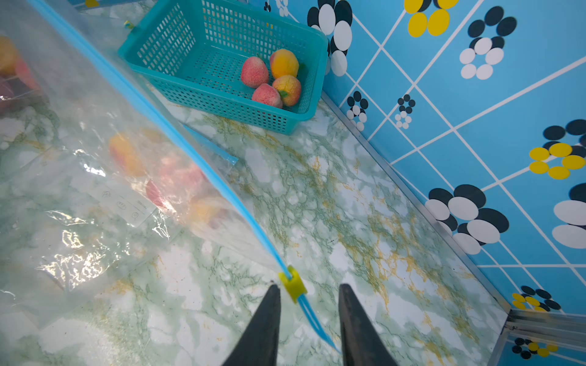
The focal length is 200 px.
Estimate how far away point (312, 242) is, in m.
0.399
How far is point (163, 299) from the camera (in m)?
0.312
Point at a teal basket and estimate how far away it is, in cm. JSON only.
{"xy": [192, 42], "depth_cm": 50.5}
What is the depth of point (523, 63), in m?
0.274
